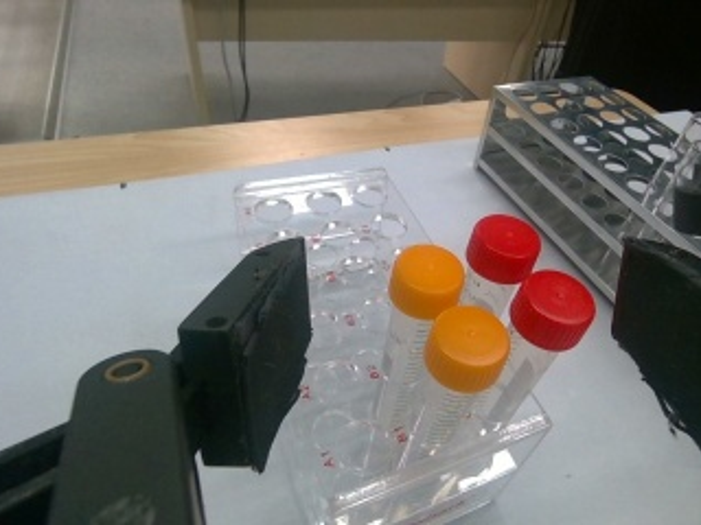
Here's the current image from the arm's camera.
* **width across the red cap at (555,300):** 1.9 cm
* **the red cap at (555,300) to the perforated metal rack at (572,147) straight line:** 20.7 cm
